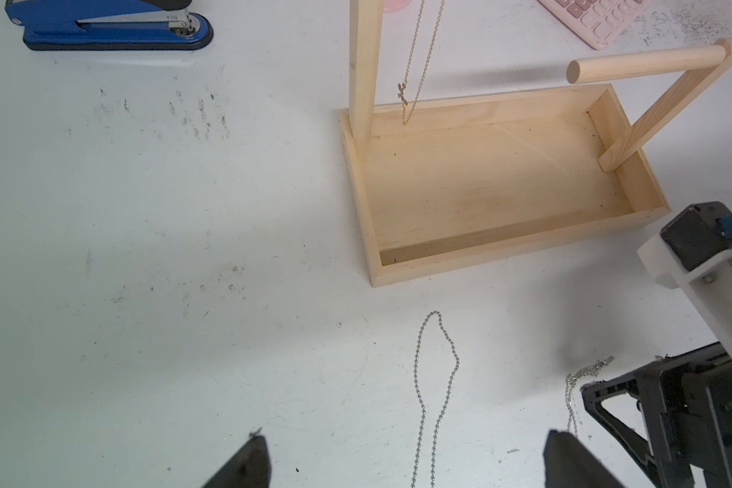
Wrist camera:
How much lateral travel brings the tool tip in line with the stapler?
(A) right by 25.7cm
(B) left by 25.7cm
B
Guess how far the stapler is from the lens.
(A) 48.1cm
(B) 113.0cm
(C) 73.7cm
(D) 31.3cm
D
